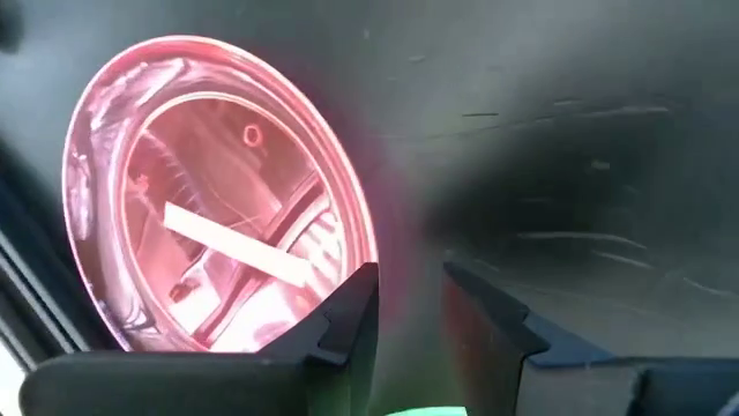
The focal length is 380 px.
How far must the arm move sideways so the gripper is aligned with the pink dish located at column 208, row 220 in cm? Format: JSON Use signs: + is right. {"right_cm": -8.7}
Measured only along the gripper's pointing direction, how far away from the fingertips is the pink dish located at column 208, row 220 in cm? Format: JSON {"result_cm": 6.6}
